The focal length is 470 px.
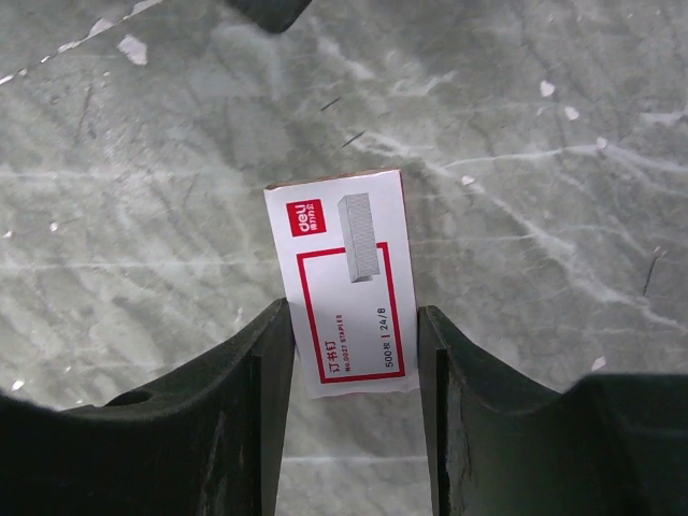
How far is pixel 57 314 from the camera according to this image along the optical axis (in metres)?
0.16

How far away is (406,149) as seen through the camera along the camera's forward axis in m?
0.14

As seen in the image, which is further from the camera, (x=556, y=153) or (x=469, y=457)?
(x=556, y=153)

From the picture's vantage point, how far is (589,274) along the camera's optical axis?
0.481ft

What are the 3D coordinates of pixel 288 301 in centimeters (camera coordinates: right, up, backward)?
(-1.6, -1.3, -14.2)

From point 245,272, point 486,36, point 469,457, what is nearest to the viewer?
point 469,457

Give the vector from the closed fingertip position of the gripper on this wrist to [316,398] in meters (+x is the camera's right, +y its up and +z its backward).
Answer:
(-0.014, -0.030, -0.013)

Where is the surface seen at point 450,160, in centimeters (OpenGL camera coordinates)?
(3.3, 3.0, -14.1)

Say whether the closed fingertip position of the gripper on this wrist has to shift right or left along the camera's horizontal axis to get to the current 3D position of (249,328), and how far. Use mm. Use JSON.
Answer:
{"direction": "left", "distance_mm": 29}

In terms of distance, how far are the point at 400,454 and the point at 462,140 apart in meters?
0.11

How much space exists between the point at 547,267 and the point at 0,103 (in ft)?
0.57

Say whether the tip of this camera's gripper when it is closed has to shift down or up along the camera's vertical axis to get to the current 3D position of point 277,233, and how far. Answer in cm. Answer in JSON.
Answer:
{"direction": "up", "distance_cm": 2.5}

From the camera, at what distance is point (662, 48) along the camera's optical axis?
5.11 inches

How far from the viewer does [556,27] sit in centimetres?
13.0

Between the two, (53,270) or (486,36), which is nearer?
(486,36)

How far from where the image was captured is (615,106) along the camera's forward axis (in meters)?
0.13

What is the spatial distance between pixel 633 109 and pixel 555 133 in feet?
0.08

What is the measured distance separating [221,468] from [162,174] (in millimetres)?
96

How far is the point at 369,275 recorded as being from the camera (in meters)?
0.14

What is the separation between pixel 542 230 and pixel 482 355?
0.07m

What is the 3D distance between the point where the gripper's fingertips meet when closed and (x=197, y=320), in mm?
54

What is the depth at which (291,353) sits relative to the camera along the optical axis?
0.14m

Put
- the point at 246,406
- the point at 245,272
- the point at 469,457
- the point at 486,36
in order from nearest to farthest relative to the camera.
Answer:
the point at 469,457
the point at 246,406
the point at 486,36
the point at 245,272

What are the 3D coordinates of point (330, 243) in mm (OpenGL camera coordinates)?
(-4, 4, -135)

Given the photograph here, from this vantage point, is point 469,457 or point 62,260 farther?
point 62,260

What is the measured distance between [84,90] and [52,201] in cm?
3.6

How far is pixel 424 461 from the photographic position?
166 millimetres
